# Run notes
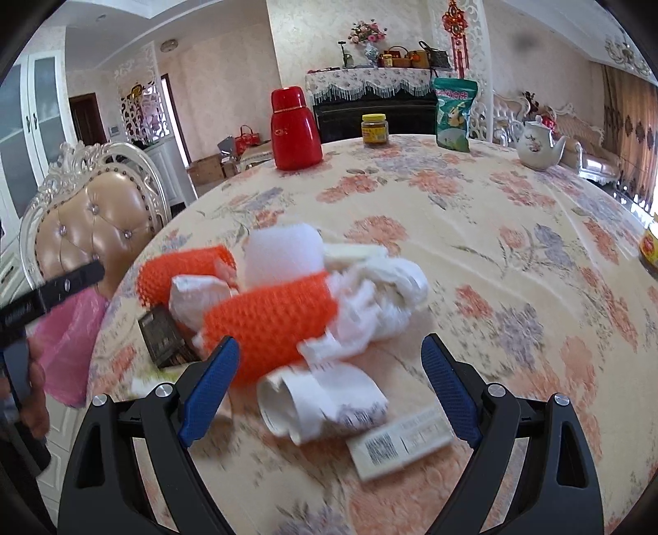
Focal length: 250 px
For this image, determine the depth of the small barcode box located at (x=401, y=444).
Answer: 131 millimeters
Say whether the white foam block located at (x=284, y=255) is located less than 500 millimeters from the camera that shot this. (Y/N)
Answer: Y
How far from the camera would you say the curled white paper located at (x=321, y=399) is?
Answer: 132 millimeters
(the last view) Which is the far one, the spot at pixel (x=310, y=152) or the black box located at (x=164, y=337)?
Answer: The spot at pixel (x=310, y=152)
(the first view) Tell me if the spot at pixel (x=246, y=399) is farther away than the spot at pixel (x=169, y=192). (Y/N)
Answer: N
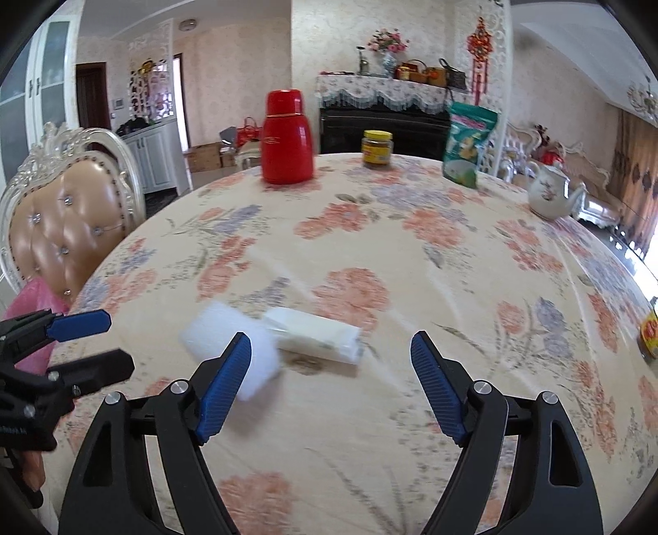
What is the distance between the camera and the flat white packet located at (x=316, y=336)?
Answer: 221 millimeters
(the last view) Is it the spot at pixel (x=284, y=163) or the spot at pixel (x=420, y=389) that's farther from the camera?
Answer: The spot at pixel (x=284, y=163)
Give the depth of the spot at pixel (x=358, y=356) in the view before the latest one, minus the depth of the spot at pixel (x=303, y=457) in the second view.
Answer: 53 millimeters
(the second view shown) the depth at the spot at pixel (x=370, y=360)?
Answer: 228 millimeters
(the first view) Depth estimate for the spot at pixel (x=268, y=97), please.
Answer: 3101 millimeters
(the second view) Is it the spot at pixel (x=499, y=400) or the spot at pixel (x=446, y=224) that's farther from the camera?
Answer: The spot at pixel (x=446, y=224)
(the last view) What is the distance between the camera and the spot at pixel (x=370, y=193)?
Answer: 540 millimeters
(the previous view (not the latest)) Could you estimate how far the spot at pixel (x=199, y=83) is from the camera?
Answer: 2738 millimeters
